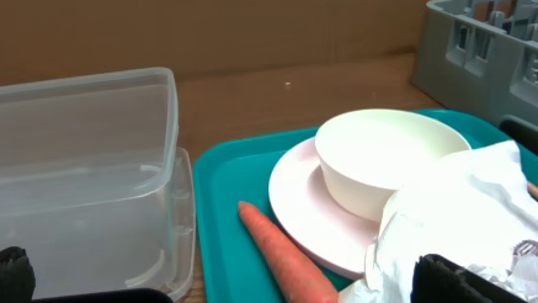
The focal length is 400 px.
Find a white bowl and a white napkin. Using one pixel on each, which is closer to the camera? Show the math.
White bowl: pixel (377, 144), depth ≈ 33.3 cm
White napkin: pixel (459, 217), depth ≈ 24.6 cm
Comparison: 24.6 < 33.3
Closer to the camera: white napkin
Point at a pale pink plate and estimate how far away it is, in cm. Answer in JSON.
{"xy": [330, 232], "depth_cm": 30.8}
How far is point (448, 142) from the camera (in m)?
0.322
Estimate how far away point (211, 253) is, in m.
0.298
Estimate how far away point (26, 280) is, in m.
0.093
